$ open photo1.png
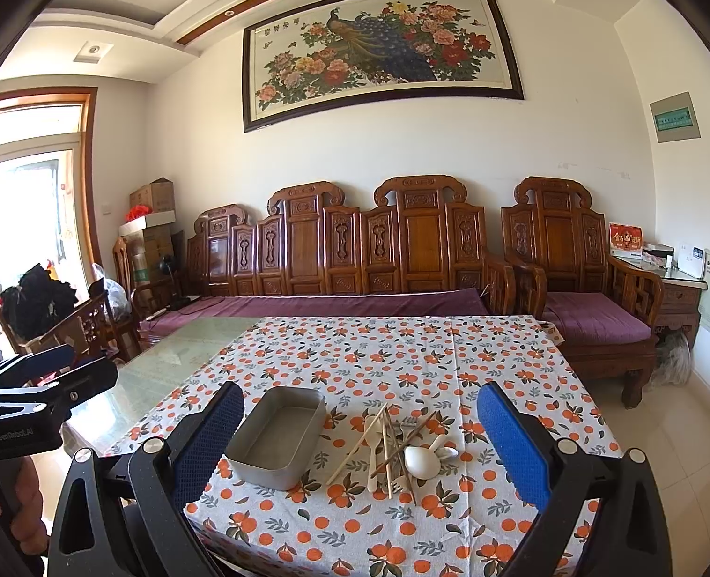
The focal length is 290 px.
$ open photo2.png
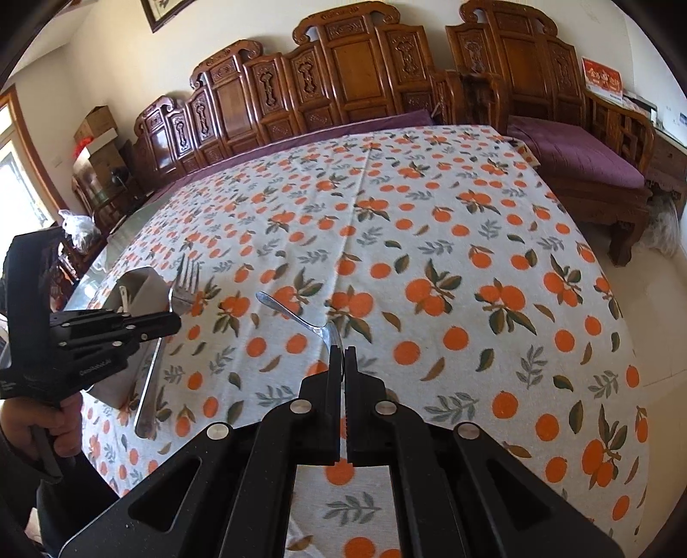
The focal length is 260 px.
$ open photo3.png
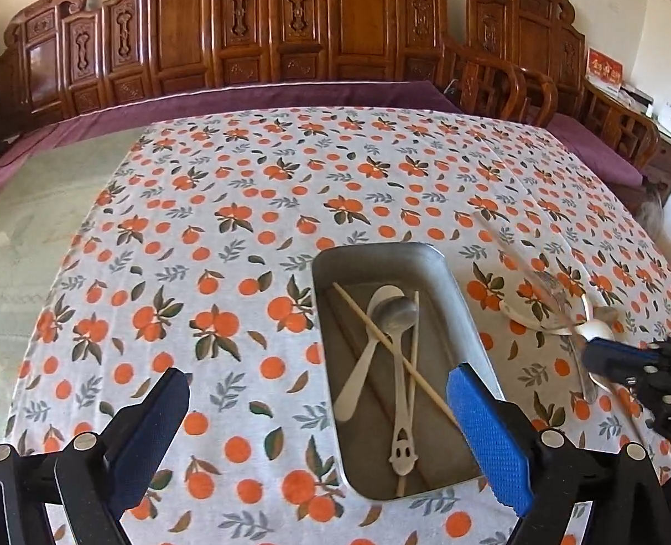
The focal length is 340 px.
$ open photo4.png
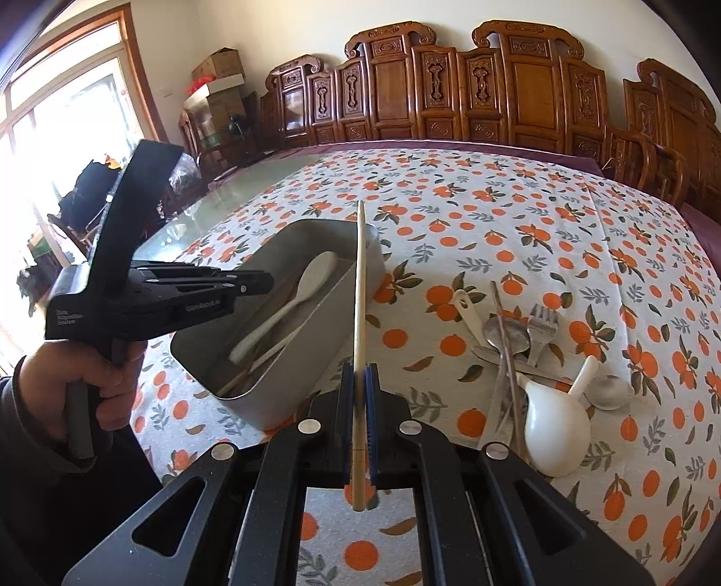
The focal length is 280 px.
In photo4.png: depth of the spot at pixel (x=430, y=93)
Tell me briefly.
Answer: Estimated at 39.7 inches.
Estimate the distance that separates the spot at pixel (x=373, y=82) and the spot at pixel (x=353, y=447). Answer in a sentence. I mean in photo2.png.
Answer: I'd say 52.2 inches.
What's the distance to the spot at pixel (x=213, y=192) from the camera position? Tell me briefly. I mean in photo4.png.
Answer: 31.5 inches.
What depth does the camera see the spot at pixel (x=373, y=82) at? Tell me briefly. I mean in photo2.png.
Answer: Depth: 36.7 inches.
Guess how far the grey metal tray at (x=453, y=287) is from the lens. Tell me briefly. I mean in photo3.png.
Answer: Around 11.1 inches.
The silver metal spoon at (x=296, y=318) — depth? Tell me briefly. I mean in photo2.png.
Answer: Maybe 9.7 inches.
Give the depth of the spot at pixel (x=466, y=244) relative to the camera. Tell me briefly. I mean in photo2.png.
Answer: About 10.1 inches.
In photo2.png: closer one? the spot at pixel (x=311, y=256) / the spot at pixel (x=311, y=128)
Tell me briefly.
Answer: Looks like the spot at pixel (x=311, y=256).
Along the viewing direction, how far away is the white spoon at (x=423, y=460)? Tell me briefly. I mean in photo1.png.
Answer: Maybe 14.5 inches.
